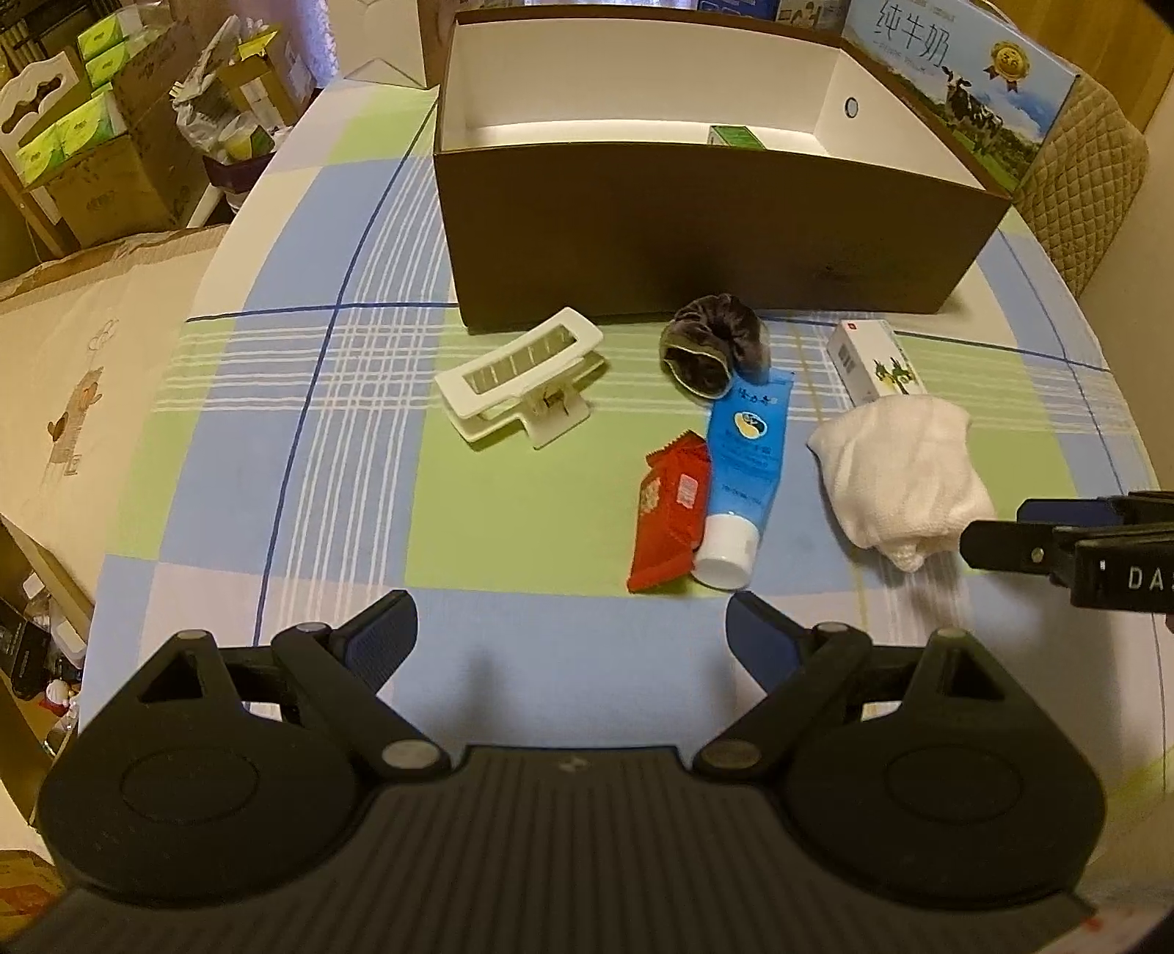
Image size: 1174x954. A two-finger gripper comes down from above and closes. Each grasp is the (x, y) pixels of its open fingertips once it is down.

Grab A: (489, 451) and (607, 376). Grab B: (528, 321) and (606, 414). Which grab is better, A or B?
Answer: A

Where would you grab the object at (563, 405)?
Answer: [[430, 393], [601, 380]]

